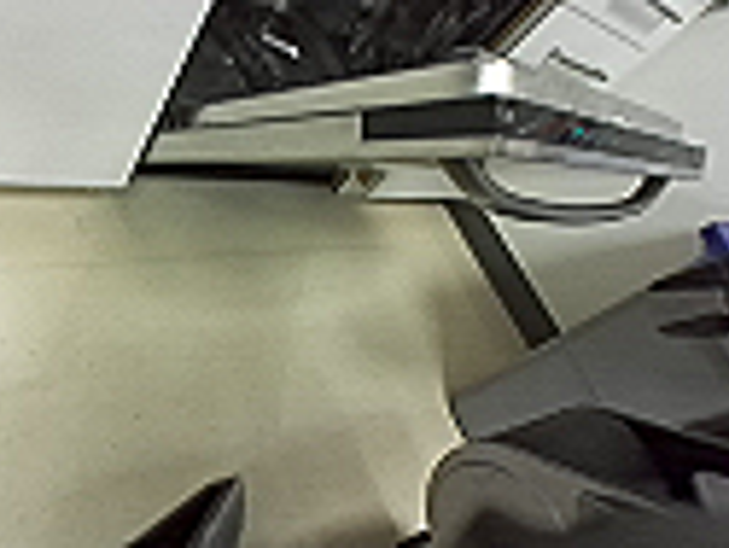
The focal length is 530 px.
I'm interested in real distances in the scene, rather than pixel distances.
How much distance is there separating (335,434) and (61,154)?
0.726 meters

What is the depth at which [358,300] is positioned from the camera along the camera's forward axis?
4.299ft

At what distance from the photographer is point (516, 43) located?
96.8cm

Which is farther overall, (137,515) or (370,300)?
(370,300)

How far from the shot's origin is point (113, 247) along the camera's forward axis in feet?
3.262

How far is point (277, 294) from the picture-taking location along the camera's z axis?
1.172m

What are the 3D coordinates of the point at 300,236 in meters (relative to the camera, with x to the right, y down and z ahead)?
(-0.159, -0.093, 1.291)

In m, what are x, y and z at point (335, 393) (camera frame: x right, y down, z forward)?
(-0.062, 0.248, 1.097)

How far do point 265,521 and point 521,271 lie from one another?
99.3 cm

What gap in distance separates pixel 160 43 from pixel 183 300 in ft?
1.440

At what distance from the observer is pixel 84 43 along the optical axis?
65.6 cm

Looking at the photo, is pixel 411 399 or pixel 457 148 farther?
pixel 411 399

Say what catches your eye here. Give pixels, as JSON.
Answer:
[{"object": "bar handle", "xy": [556, 195]}]

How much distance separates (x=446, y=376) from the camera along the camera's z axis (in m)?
1.298

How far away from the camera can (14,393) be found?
0.809m

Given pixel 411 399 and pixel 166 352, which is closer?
pixel 166 352

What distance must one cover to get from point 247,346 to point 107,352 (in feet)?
0.801

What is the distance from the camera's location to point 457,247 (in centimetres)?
162.0
